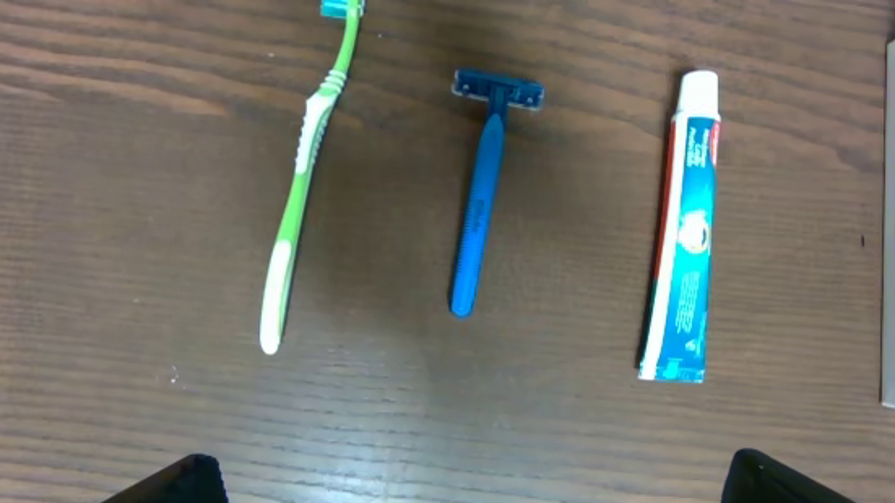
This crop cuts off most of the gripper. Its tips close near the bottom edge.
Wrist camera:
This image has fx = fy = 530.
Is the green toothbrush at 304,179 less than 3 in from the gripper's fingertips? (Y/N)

N

